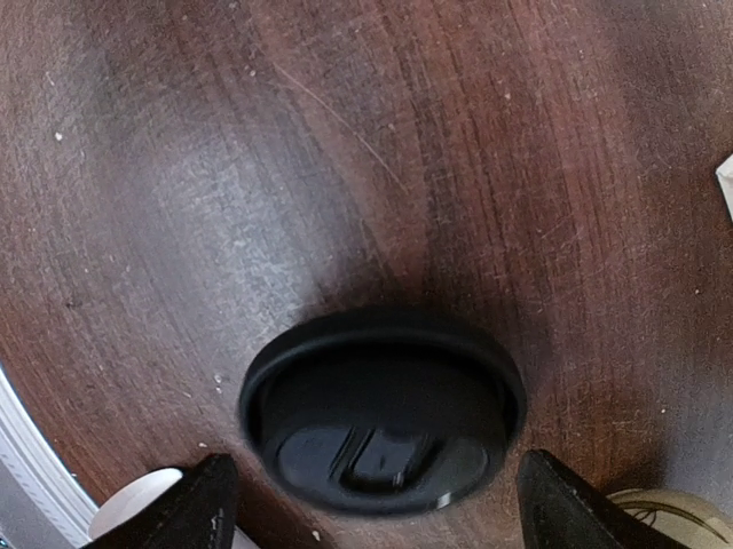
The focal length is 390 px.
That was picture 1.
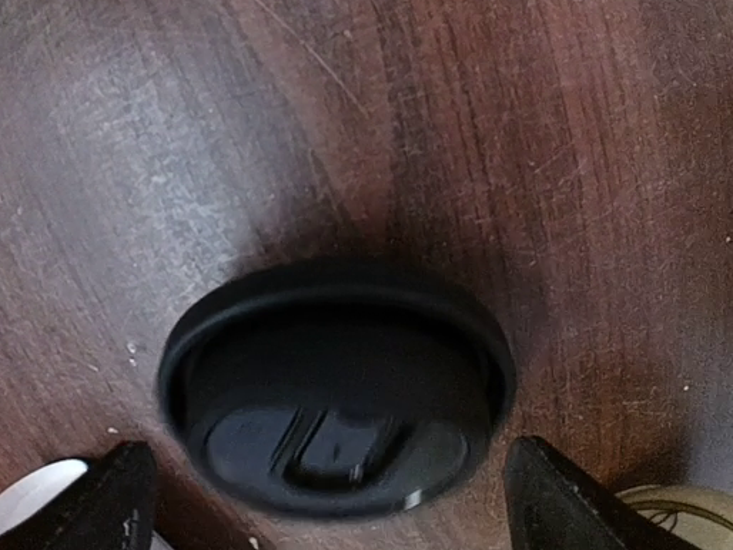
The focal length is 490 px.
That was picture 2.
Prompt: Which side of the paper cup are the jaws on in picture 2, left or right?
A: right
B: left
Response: A

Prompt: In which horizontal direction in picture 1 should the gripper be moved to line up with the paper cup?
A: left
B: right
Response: A

